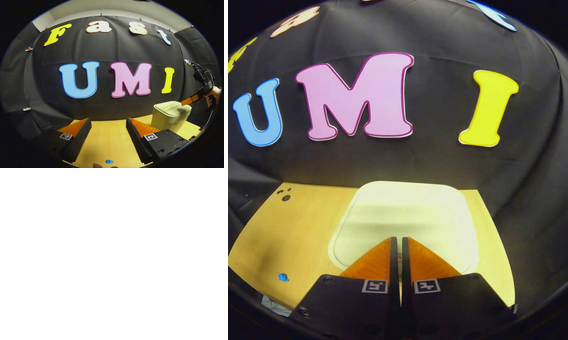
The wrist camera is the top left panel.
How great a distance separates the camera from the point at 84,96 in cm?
37.7

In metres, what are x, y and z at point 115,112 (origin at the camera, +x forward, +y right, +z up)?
(0.426, 0.022, -0.196)

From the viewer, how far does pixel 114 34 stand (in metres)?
0.34

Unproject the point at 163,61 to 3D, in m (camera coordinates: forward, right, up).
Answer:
(0.407, 0.360, 0.174)

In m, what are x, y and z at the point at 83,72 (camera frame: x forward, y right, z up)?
(0.357, -0.145, 0.069)

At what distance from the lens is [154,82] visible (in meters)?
0.42

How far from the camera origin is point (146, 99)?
43.5 centimetres

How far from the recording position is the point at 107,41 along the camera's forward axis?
0.34 metres

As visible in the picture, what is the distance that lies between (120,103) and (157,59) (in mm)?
393

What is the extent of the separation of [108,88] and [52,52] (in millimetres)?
436

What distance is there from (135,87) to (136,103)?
0.392 ft

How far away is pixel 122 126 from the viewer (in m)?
0.37

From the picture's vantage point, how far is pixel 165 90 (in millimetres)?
444

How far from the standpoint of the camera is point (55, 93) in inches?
13.57

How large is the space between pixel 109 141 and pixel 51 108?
42.0 centimetres

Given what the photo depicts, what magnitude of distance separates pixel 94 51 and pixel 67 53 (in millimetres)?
153

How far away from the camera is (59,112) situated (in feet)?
1.22

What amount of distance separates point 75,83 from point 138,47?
1.380 feet
